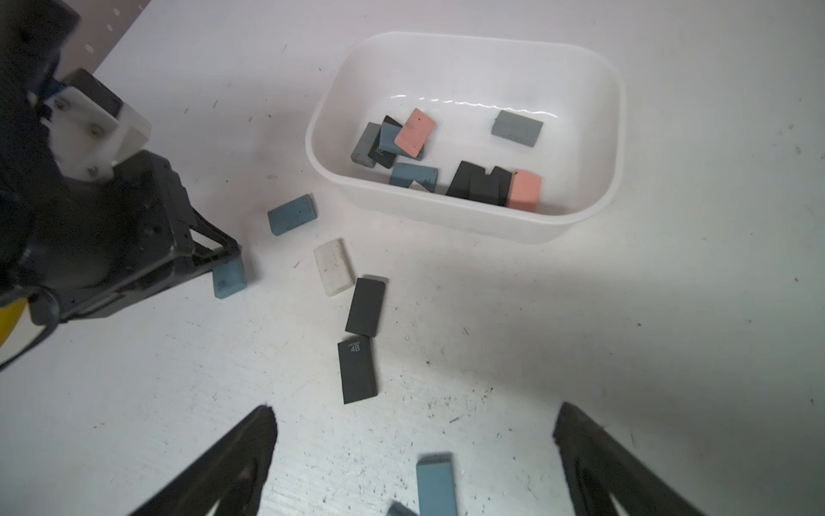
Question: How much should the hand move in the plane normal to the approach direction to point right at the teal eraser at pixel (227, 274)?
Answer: left: 17.3 centimetres and down: 4.6 centimetres

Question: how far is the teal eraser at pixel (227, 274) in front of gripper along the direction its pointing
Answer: about 16.7 centimetres

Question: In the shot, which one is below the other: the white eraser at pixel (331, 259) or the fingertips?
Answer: the fingertips

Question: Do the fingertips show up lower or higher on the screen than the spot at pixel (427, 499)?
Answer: higher

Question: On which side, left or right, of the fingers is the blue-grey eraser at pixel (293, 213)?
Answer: left

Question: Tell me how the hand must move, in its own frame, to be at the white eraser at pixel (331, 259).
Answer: left: 7.8 centimetres, down: 3.4 centimetres and forward: 17.4 centimetres

